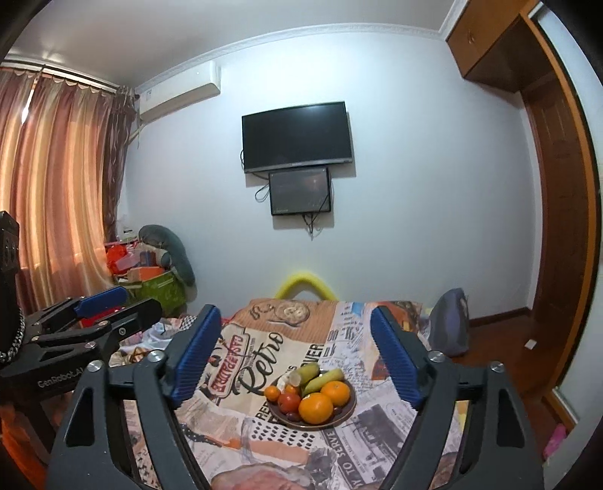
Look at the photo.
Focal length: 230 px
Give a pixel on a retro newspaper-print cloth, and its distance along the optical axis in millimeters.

(233, 380), 495 millimeters

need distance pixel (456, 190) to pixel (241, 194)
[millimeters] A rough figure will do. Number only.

1550

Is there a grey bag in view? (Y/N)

Y

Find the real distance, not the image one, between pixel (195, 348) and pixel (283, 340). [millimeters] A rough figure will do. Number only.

662

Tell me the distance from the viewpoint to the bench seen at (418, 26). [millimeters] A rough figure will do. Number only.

not in this picture

